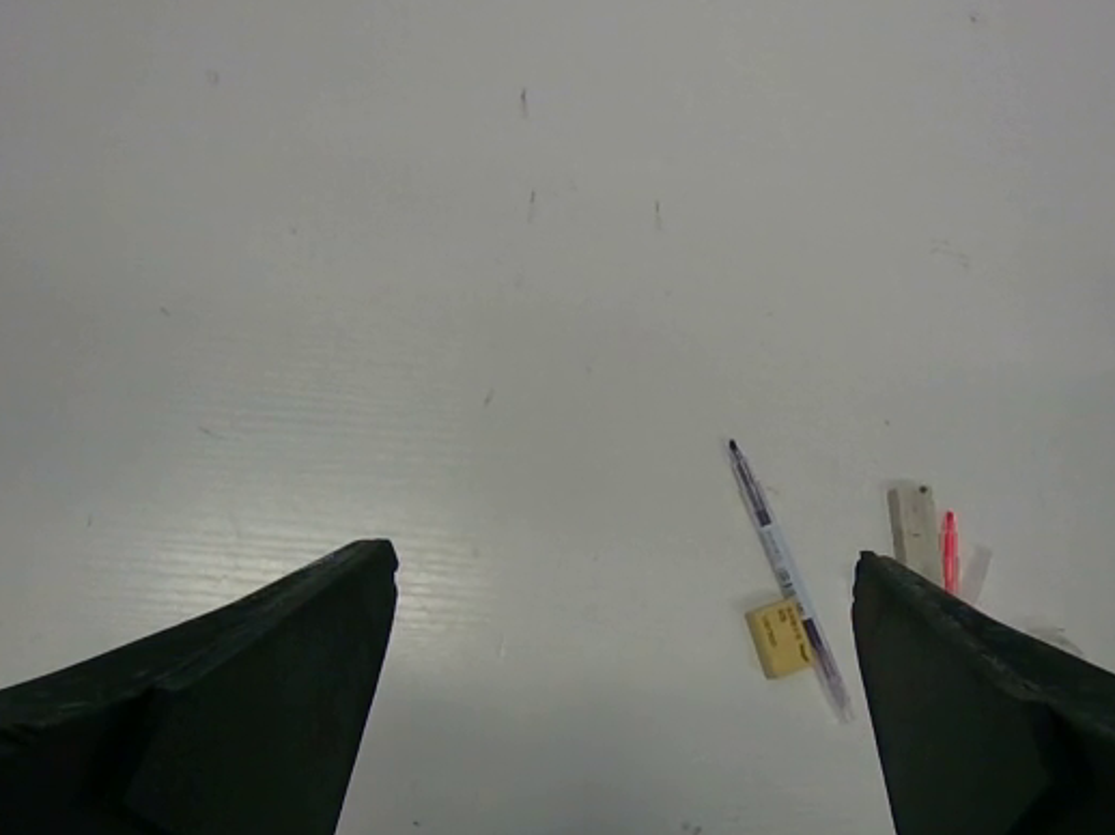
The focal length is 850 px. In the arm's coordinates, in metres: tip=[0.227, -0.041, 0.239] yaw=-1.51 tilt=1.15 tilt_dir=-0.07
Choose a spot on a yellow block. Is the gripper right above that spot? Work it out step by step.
Yellow block: at (778, 631)
Going straight down, the gripper lands at: (488, 639)
Gap right in the picture ≈ 0.130 m
Gap up in the picture ≈ 0.006 m
Picture right, in the arm's axes = (cos(yaw), sin(yaw)) = (cos(-1.51), sin(-1.51)) = (0.061, -0.998)
Picture up, in the arm's axes = (-sin(yaw), cos(yaw)) = (0.998, 0.061)
Move = gap right × picture right + gap up × picture up = 0.130 × (0.061, -0.998) + 0.006 × (0.998, 0.061) = (0.014, -0.129) m
Goal = tip + move = (0.227, -0.041) + (0.014, -0.129) = (0.241, -0.170) m
Length of the move = √(0.014² + (-0.129)²) = 0.130 m
Lined up (within 0.02 m)? 0.130 ≥ 0.02, so no
